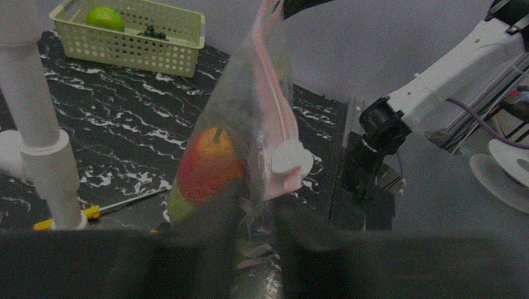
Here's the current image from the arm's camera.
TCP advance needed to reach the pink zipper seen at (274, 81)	3.1 cm
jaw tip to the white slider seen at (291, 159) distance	5.2 cm
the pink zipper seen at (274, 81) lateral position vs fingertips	1.0 cm right
